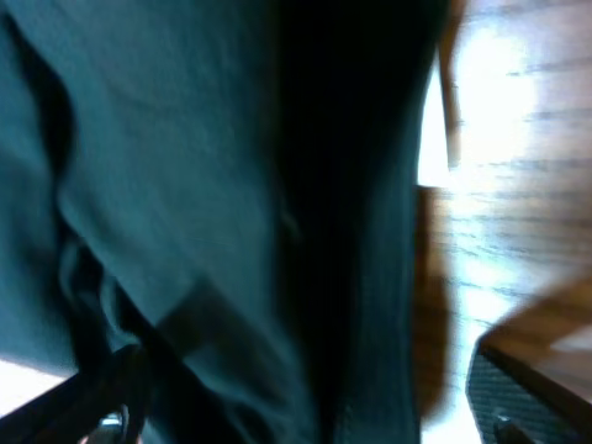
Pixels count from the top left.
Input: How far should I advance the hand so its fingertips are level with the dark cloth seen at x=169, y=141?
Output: Approximately 16 mm.
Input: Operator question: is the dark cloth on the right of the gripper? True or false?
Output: False.
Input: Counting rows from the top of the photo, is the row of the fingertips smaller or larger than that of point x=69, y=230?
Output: Larger.
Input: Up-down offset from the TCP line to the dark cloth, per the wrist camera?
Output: Up: 50 mm.
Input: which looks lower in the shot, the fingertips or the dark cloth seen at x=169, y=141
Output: The fingertips.
